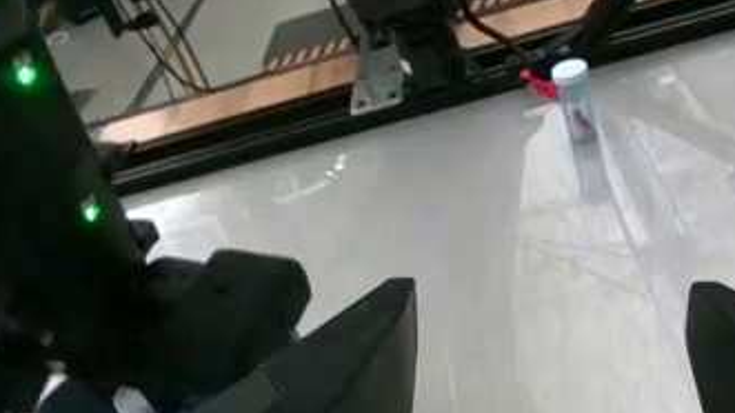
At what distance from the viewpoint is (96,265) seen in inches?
11.32

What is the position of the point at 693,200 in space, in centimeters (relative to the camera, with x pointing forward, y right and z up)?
(44.6, 21.5, 0.3)

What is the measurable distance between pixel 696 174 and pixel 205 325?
0.34 metres

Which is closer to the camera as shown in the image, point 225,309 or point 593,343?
point 225,309

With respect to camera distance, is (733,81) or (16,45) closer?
(16,45)

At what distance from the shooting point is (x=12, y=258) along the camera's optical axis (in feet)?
0.87

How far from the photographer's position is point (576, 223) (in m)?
0.47

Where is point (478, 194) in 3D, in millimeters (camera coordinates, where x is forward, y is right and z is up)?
(536, 85, 9)

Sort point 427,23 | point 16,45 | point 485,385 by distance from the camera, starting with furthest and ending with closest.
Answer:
1. point 427,23
2. point 485,385
3. point 16,45

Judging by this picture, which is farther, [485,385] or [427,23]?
[427,23]

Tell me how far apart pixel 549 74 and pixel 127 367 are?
44.9 centimetres

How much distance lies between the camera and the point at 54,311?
280 mm

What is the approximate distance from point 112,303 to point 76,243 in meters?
0.03

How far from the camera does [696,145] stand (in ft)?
1.60

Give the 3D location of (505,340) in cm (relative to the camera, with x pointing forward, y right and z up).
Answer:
(41.9, 8.2, -7.9)

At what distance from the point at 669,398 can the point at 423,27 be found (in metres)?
0.39

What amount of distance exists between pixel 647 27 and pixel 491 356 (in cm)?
35.6

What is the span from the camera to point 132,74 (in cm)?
337.5

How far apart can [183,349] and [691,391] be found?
243 millimetres

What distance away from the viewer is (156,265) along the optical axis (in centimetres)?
32.2

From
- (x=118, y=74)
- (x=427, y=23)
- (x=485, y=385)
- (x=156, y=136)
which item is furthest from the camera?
(x=118, y=74)

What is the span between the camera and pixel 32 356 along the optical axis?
274 mm

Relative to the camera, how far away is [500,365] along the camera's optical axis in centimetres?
40.6
